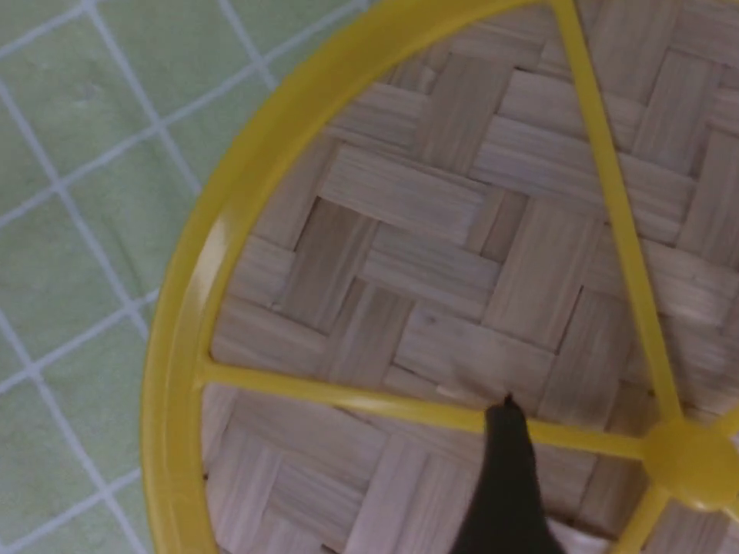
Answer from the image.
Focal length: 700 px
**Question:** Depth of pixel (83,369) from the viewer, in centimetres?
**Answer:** 24.3 centimetres

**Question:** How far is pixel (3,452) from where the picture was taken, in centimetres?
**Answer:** 24.3 centimetres

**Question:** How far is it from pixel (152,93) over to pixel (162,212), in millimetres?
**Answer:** 42 millimetres

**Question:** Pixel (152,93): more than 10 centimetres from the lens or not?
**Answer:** yes

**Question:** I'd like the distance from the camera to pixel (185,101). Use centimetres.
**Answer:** 24.8 centimetres

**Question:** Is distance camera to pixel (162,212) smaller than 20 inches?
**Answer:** yes

